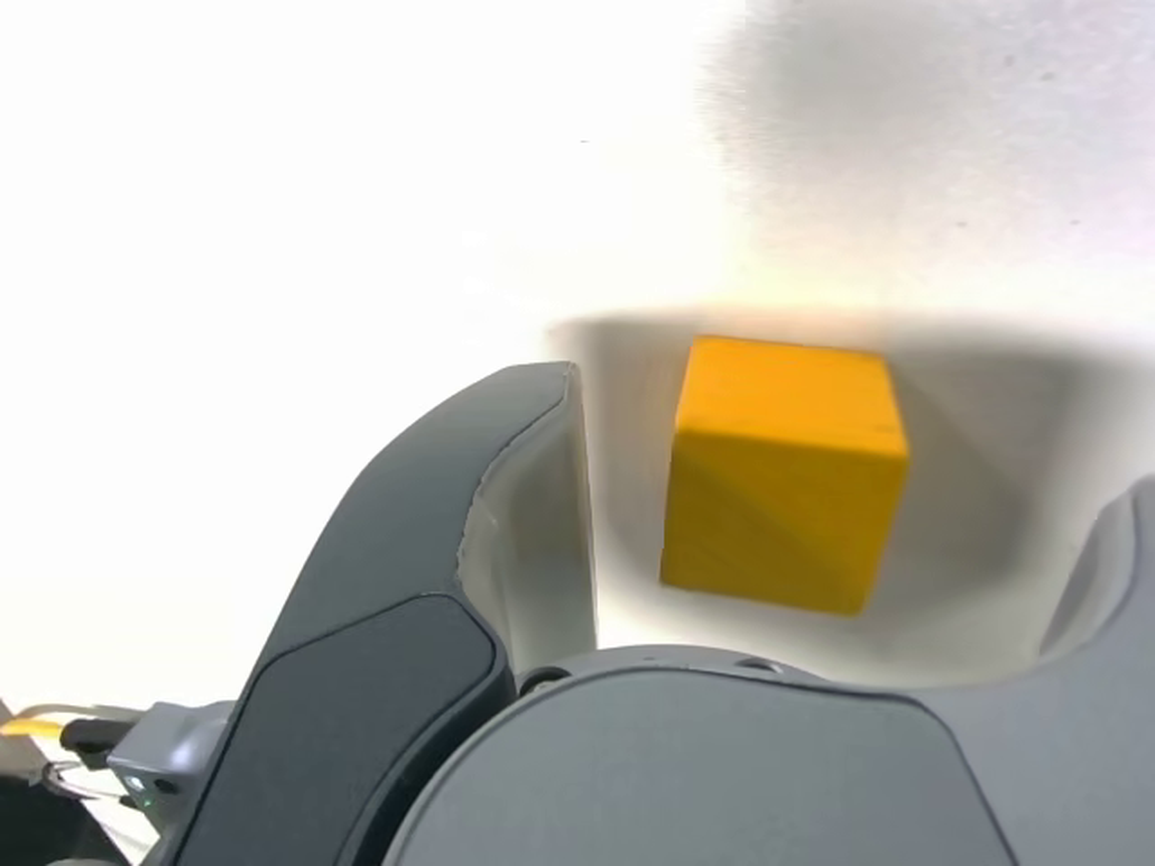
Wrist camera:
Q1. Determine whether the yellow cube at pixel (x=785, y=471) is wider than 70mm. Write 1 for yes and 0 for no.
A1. 0

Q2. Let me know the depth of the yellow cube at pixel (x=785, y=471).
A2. approx. 4.9in

